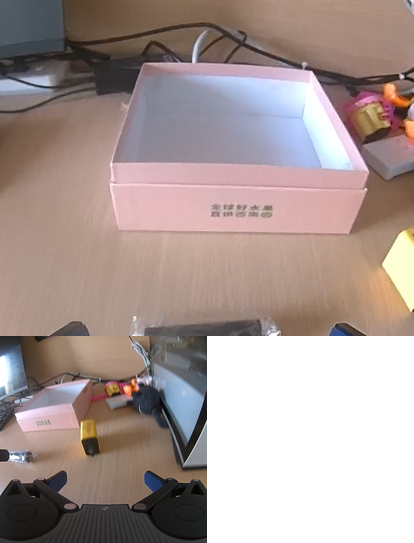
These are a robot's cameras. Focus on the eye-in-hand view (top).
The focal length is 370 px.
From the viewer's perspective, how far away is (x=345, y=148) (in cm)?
31.6

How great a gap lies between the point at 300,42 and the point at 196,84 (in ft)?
0.647

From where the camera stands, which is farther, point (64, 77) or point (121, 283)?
point (64, 77)

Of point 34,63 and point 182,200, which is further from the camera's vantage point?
point 34,63

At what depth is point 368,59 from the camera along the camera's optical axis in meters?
0.528

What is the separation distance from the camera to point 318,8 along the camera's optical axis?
493 millimetres

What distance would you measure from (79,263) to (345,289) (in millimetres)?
211

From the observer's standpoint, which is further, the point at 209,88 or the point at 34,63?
the point at 34,63

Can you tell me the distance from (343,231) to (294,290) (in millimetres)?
80

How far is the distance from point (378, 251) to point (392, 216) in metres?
0.055

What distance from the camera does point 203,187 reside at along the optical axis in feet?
0.921

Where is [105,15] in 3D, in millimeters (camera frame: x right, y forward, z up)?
(-146, 513, 230)

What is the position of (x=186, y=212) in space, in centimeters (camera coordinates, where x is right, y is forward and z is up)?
(-1.6, 29.6, -3.5)

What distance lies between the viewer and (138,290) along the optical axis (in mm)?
261

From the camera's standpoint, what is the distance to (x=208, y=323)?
0.735 ft

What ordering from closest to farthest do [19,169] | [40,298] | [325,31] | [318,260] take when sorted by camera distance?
[40,298], [318,260], [19,169], [325,31]

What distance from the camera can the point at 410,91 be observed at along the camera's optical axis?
520 millimetres

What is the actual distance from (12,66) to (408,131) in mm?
550

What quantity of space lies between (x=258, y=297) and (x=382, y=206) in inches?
6.78

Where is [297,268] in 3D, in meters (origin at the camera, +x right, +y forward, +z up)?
(0.072, 0.283, -0.078)

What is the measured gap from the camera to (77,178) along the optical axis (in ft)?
1.187

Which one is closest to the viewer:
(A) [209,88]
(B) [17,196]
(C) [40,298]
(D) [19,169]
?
(C) [40,298]

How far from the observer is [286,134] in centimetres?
42.8
